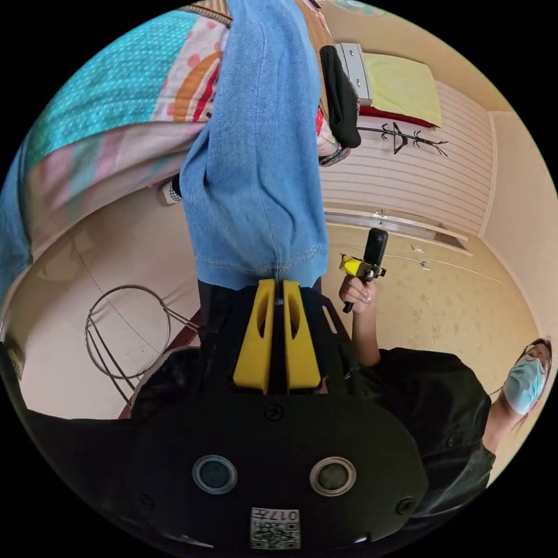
**Question:** Distance of point x=393, y=301 from the lens? Tell me briefly.
**Answer:** Point x=393, y=301 has a depth from the camera of 34.6 in.

**Question:** How far does the camera sit from point x=400, y=307? Tell me briefly.
**Answer:** The depth of point x=400, y=307 is 32.9 in.

**Question:** Is it point x=332, y=179 or point x=313, y=376 that's closer to the camera? Tell me briefly.
**Answer:** The nearer to the camera, of point x=332, y=179 and point x=313, y=376, is point x=313, y=376.

**Question:** Let me know the depth of point x=350, y=420. Tell me briefly.
**Answer:** From the viewpoint of this photo, point x=350, y=420 is 1.7 in away.

**Question:** Find the depth of point x=354, y=250. Tell me briefly.
**Answer:** From where the picture was taken, point x=354, y=250 is about 52.8 in away.

**Question:** Point x=164, y=269 is how far from the camera? Tell me briefly.
**Answer:** Relative to the camera, point x=164, y=269 sits at a depth of 26.4 in.

